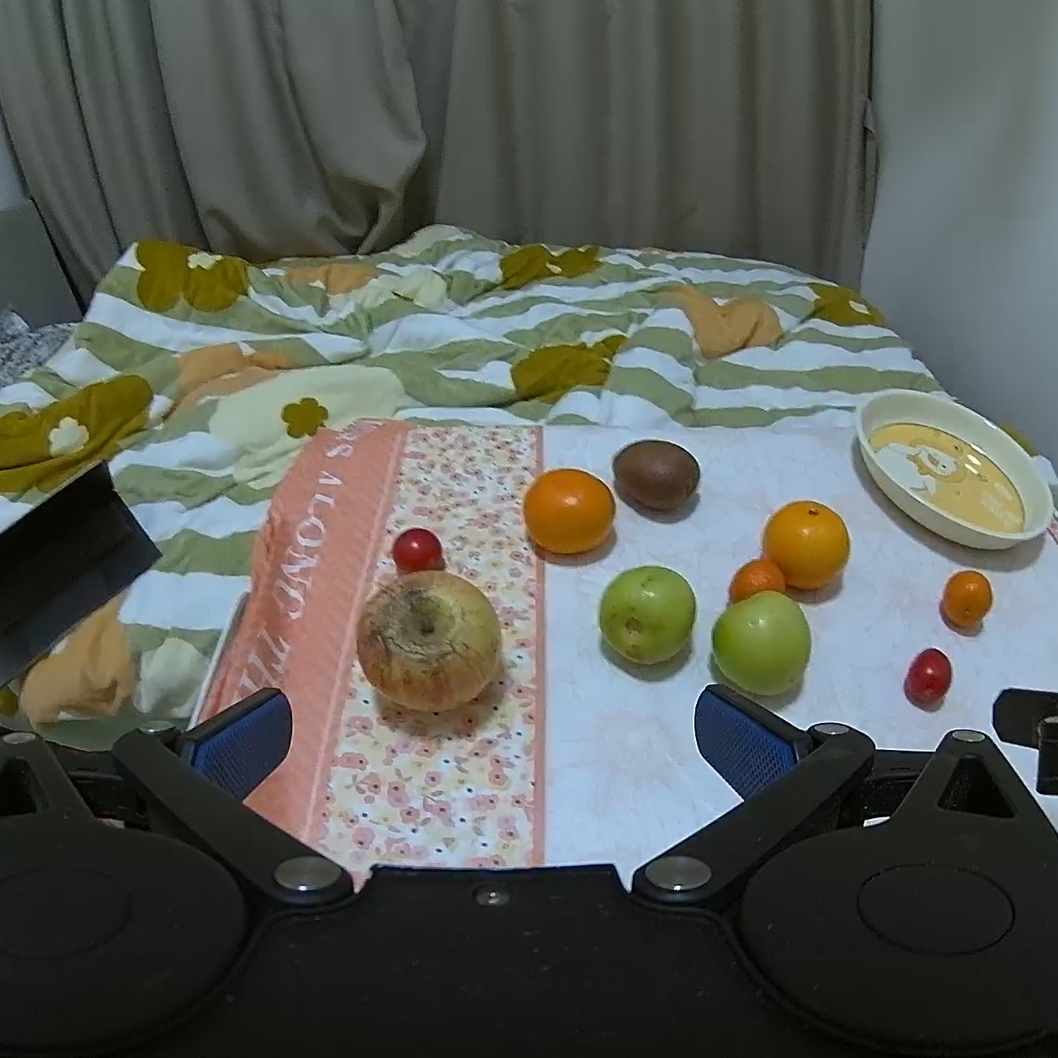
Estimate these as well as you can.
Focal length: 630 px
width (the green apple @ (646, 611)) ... 5 centimeters
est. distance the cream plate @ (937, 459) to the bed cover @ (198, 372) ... 101 centimeters
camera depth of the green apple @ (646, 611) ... 32 centimeters
